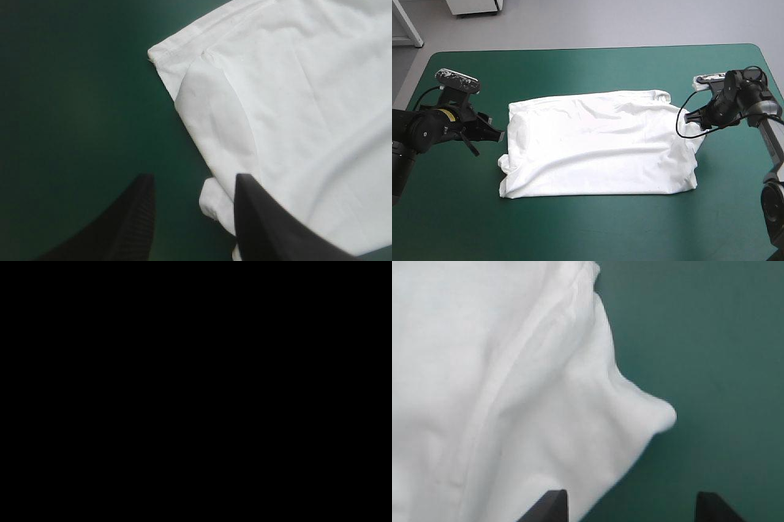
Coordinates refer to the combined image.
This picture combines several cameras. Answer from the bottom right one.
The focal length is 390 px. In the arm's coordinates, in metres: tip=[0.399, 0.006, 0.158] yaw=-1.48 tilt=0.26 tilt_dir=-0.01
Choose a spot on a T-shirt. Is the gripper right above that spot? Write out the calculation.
T-shirt: at (493, 396)
Going straight down, the gripper lands at: (625, 464)
Offset right in the image: about -0.063 m
Offset up in the image: about 0.034 m
Image right, in the arm's axes = (cos(yaw), sin(yaw)) = (cos(-1.48), sin(-1.48)) = (0.091, -0.996)
Image up, in the arm's axes = (-sin(yaw), cos(yaw)) = (0.996, 0.091)
Move = offset right * image right + offset up * image up = -0.063 * (0.091, -0.996) + 0.034 * (0.996, 0.091) = (0.028, 0.066) m
Target = tip + move = (0.399, 0.006) + (0.028, 0.066) = (0.427, 0.072) m
Distance to move = sqrt(0.028^2 + 0.066^2) = 0.072 m
Lined up (within 0.02 m)? 0.072 >= 0.02, so no
